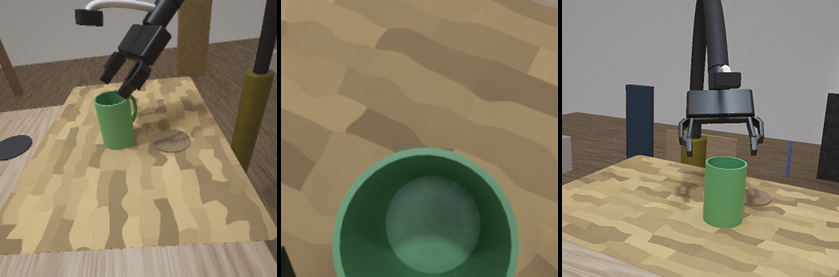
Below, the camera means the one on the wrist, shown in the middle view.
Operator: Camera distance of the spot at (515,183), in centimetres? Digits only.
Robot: 24.0
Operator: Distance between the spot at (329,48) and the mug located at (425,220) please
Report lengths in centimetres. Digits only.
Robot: 16.3
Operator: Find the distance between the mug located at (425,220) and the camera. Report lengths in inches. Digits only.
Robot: 9.3
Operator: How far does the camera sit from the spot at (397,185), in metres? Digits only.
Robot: 0.217
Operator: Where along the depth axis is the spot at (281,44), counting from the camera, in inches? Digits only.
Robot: 10.9
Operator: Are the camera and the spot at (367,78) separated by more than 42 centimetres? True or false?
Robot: false
